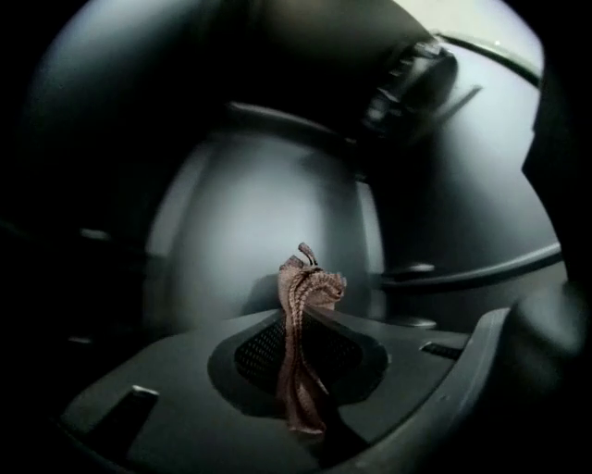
<question>What depth does the camera see the bunched brown cloth @ 303,296 at? Reply in plain English.</question>
<answer>Close to 104mm.</answer>
<question>In this image, which is closer: point 294,144 or point 184,210? Reply in plain English.</question>
<answer>The closer one is point 184,210.</answer>
<question>The pale grey inner wall @ 251,230 and point 242,117: which of them is farther from the lens? Reply in plain English.</question>
<answer>I think point 242,117.</answer>
<question>Point 209,174 is less than 110mm from camera, true?</question>
<answer>no</answer>
<question>What's the z-distance of point 287,201 from the camera? Reply in plain English.</question>
<answer>The camera is 187mm from point 287,201.</answer>
<question>Is point 299,145 or point 252,308 the nearer one? Reply in plain English.</question>
<answer>That's point 252,308.</answer>
